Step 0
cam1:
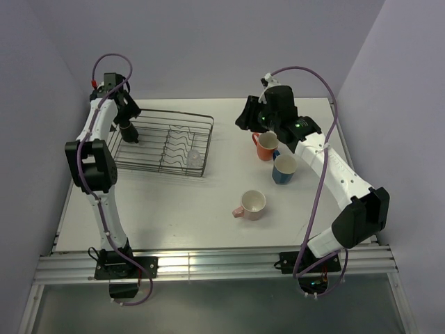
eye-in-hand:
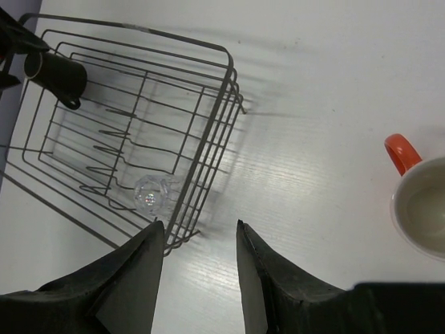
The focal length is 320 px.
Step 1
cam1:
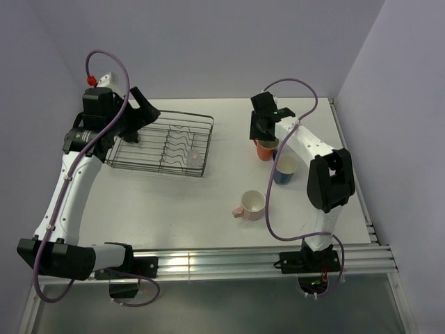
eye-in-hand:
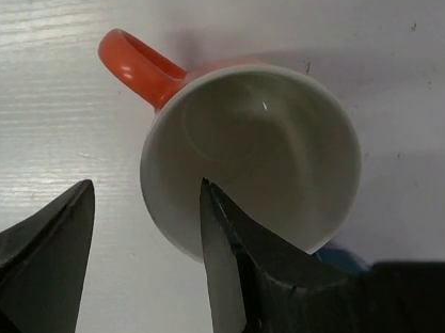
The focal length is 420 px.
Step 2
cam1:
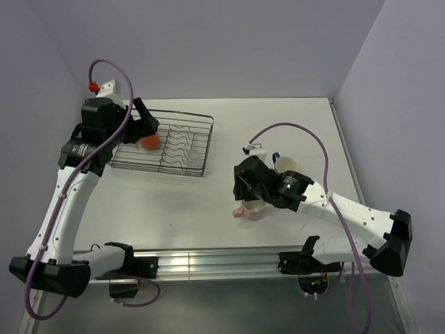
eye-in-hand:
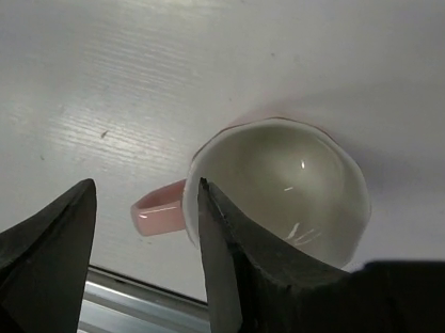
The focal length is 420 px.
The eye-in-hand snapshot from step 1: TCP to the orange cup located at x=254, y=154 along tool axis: 7.1 cm
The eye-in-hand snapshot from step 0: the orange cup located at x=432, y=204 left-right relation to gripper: Right
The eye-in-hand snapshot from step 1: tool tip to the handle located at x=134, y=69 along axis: 4.4 cm
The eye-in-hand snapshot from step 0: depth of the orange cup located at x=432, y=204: 31.9 cm
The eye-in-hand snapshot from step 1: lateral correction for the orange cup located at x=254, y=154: Right
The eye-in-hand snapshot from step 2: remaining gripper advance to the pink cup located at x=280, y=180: 8.0 cm
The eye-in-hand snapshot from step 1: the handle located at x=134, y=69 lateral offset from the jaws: Left by 0.5 cm
